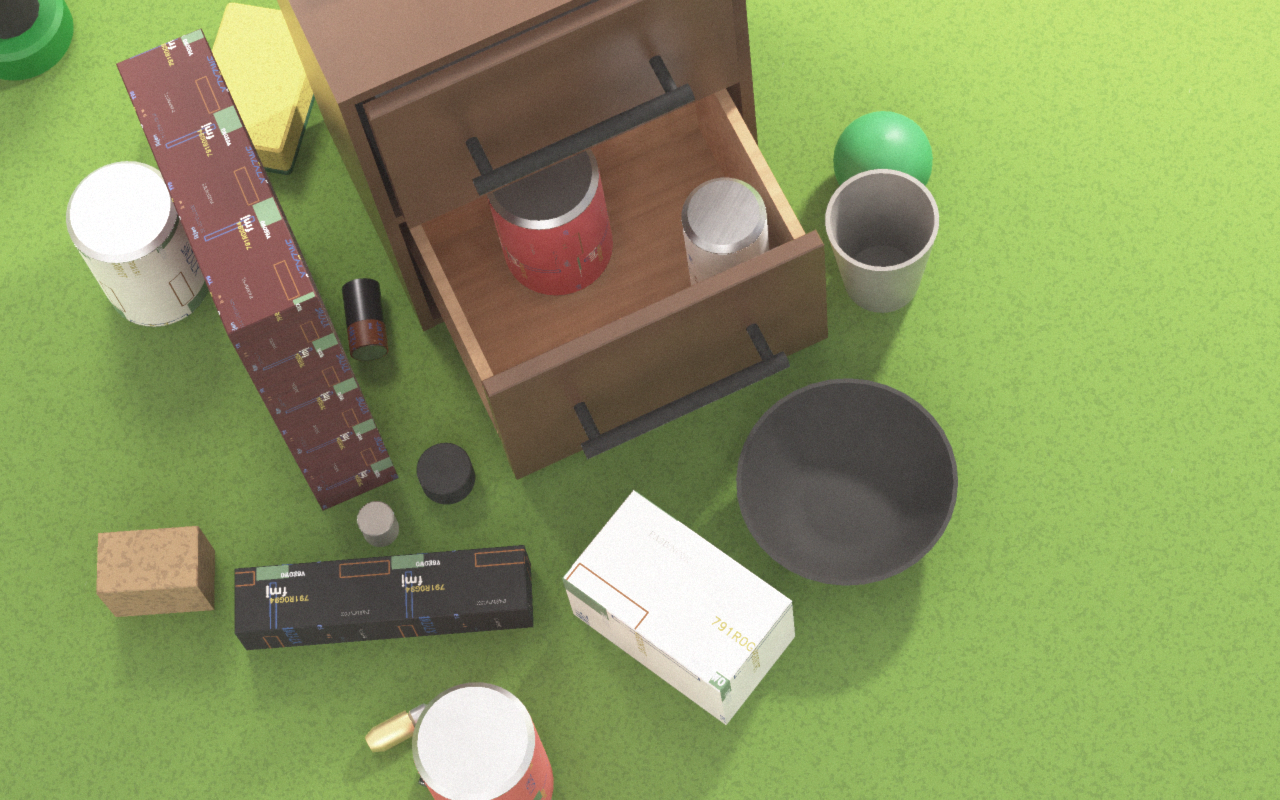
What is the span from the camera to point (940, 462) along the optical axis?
5.742 feet

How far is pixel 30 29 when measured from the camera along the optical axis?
1.926m

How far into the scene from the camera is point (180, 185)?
62.17 inches

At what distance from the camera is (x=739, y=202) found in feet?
5.598

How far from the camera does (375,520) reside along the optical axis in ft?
5.825

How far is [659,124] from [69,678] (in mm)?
537

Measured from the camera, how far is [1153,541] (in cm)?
175.3

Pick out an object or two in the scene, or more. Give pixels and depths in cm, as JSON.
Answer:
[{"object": "bowl", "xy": [847, 481], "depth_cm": 178.1}]

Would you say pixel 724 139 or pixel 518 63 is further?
pixel 724 139

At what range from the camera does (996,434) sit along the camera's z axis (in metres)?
1.789

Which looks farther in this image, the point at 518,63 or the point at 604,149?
the point at 604,149

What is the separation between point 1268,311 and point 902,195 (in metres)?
0.256

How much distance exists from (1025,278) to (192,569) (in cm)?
58.3

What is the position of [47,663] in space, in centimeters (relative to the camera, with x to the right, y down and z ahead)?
(-38.6, 17.2, 178.1)

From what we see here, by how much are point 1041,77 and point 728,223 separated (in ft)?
1.021

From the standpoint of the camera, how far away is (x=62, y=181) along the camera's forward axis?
1.917 metres

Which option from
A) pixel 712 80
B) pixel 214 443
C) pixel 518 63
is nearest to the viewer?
pixel 518 63

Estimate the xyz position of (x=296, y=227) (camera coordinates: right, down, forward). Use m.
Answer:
(-0.238, -0.119, 1.889)
